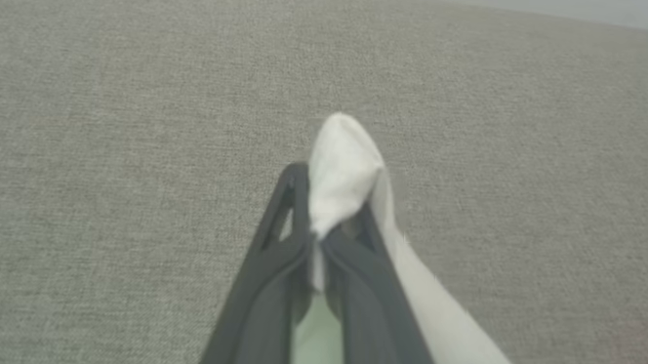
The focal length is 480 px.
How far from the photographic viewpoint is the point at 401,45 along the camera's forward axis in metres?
0.321

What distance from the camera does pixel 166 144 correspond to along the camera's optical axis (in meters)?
0.225

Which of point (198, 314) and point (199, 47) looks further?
point (199, 47)

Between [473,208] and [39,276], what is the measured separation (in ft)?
0.585

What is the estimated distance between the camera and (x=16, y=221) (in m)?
0.189

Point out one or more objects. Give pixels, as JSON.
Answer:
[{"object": "white sleeve", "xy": [342, 168]}]

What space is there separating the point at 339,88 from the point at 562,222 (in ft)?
0.447

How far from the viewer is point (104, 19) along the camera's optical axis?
298 mm

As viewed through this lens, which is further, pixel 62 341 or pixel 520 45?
pixel 520 45

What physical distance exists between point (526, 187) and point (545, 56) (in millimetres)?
156

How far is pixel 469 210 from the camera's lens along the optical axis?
221 millimetres

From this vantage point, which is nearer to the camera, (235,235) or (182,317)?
(182,317)

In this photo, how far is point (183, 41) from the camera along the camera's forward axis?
29.0cm

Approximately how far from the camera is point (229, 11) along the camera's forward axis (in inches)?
12.92

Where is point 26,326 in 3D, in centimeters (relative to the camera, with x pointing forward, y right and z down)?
(16.3, -9.9, 4.8)

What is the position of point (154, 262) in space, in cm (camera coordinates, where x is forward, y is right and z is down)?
(18.4, -6.4, 3.0)

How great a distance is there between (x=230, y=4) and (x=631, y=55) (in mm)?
315

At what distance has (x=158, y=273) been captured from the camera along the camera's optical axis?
7.16 inches
